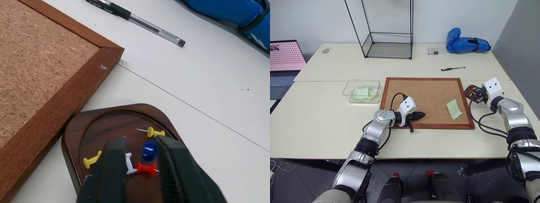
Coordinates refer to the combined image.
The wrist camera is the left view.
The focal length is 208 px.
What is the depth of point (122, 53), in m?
0.205
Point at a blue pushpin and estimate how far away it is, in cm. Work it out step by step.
Location: (149, 151)
Opposite edges: (149, 141), (149, 162)
Apparent size = 162 - 141 = 21 px
True size ~ 1.6 cm
Depth = focal length * true size / apparent size = 208 * 1.6 / 21 = 15.8 cm
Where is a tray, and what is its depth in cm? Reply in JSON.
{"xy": [82, 137], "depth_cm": 13.5}
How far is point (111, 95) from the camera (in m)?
0.181
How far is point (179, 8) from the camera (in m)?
0.358
